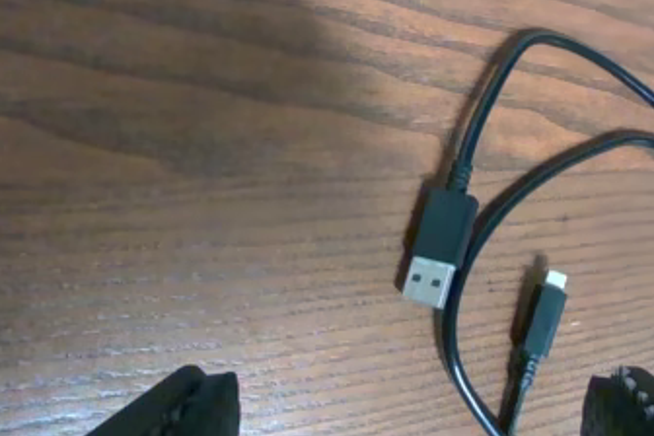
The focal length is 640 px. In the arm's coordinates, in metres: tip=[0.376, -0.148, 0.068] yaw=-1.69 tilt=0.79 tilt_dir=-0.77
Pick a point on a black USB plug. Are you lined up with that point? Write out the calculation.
Black USB plug: pixel (444, 226)
Where the gripper would land if it went straight down: (251, 349)
Offset right in the picture ≈ 0.051 m
Offset up in the picture ≈ 0.033 m
Picture right, in the arm's axes = (cos(yaw), sin(yaw)) = (cos(-1.69), sin(-1.69)) = (-0.119, -0.993)
Picture up, in the arm's axes = (-sin(yaw), cos(yaw)) = (0.993, -0.119)
Move = offset right × picture right + offset up × picture up = 0.051 × (-0.119, -0.993) + 0.033 × (0.993, -0.119) = (0.027, -0.055) m
New position = tip + move = (0.376, -0.148) + (0.027, -0.055) = (0.403, -0.203) m
Distance to move = √(0.027² + (-0.055)²) = 0.061 m
Lined up (within 0.02 m)? 0.061 ≥ 0.02, so no
